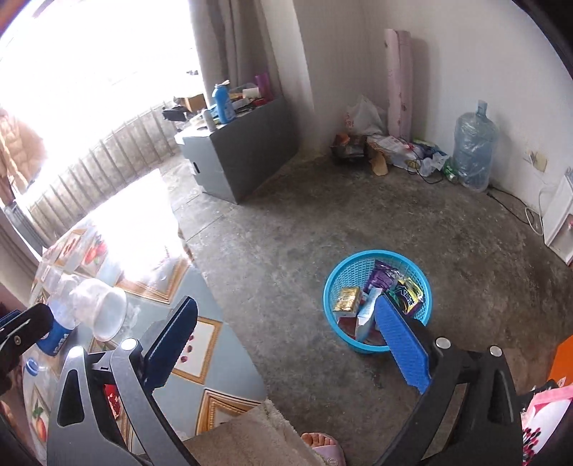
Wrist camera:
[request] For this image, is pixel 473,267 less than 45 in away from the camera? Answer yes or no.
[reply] Yes
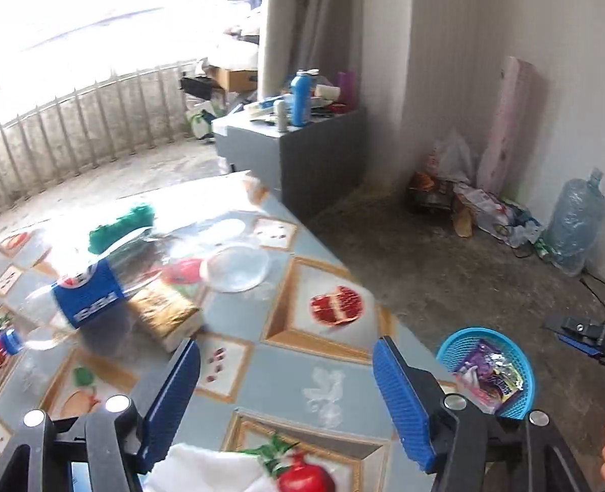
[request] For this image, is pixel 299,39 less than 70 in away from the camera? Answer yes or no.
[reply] Yes
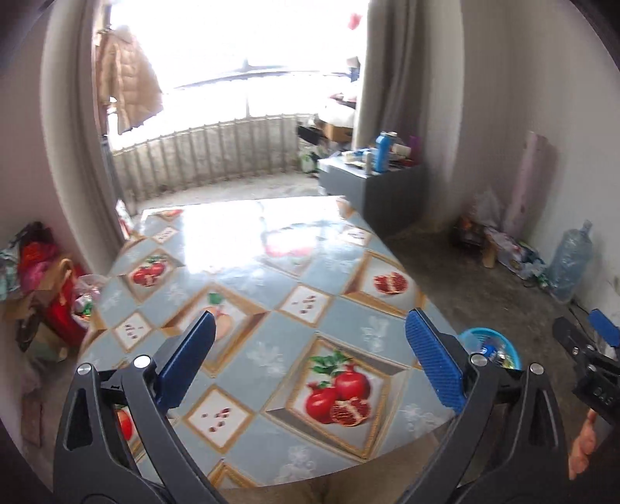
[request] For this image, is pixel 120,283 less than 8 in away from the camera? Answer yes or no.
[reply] No
